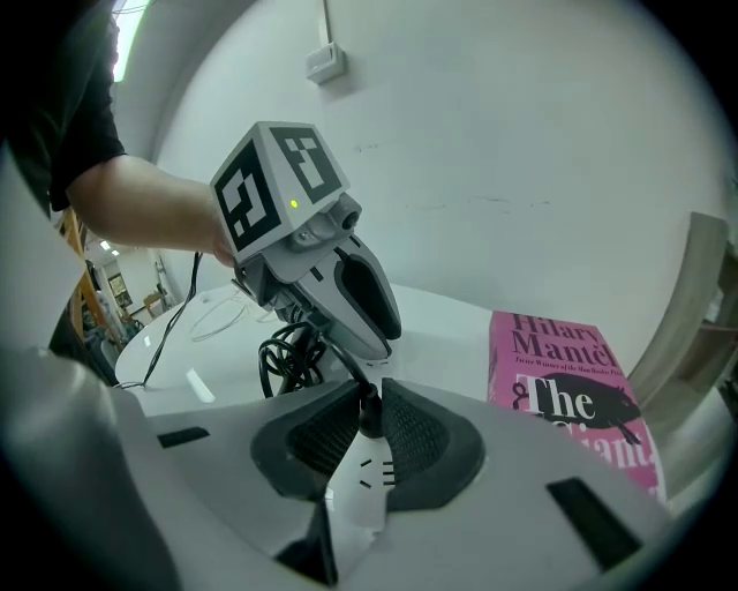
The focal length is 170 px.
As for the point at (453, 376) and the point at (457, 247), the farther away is the point at (457, 247).
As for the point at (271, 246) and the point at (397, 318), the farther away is the point at (397, 318).
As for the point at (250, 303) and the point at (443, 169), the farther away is the point at (250, 303).
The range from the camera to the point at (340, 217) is 129 millimeters.
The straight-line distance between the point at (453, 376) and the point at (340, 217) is 191 millimeters.
